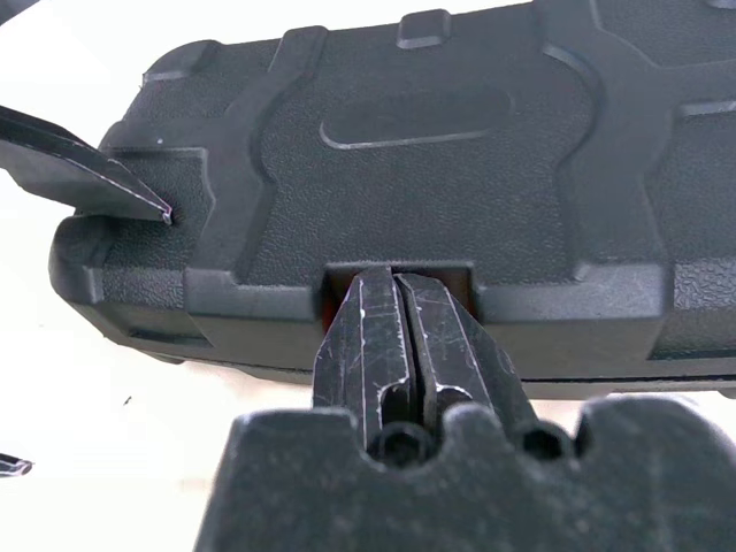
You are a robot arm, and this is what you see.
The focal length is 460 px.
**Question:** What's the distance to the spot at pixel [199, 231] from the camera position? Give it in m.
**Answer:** around 0.134 m

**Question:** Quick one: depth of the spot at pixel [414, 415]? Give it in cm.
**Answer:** around 6.3 cm

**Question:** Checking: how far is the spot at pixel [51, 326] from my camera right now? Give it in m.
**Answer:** around 0.204 m

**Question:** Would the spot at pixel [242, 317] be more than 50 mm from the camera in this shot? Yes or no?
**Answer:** yes

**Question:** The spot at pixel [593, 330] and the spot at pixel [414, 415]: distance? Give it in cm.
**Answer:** around 5.7 cm

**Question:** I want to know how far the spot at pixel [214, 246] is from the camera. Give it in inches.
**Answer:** around 5.0 in

